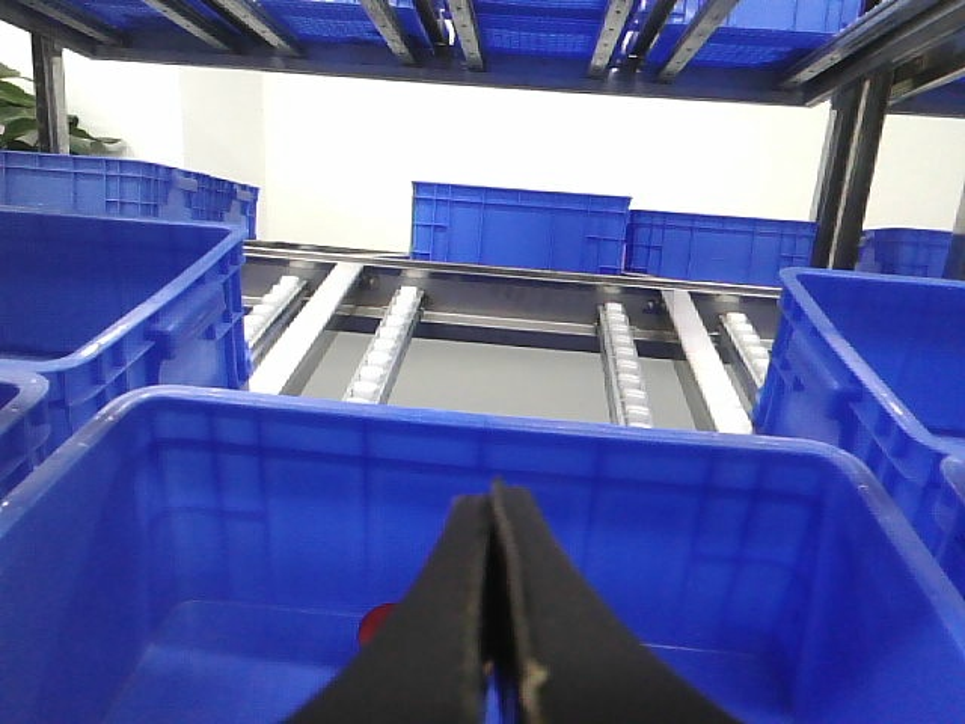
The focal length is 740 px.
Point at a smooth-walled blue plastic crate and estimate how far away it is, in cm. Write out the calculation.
Location: (468, 225)
Edge pixels: (414, 220), (623, 236)
Size in the image = √((623 − 414)² + (236 − 220)²) = 210 px
Real size ≈ 38.8 cm
Distance = focal length × real size ÷ size in the image = 740 × 38.8 ÷ 210 = 136.7 cm
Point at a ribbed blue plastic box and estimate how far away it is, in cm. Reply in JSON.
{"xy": [866, 377], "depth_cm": 50.8}
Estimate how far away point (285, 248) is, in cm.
113.2
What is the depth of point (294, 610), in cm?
49.0
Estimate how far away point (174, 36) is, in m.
1.776
